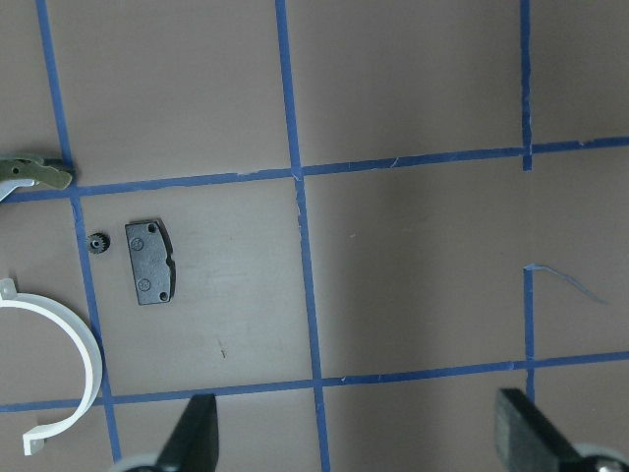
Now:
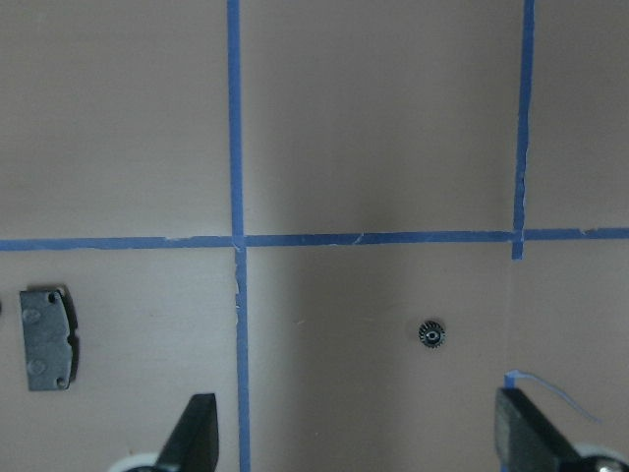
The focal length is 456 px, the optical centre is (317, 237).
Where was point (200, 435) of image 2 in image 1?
on the gripper
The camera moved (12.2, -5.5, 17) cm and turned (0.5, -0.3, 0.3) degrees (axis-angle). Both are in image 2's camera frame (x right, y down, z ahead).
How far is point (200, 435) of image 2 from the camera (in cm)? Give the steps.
In image 1: it moves with the camera, so can't triangulate
Depth ≈ 12.4 cm
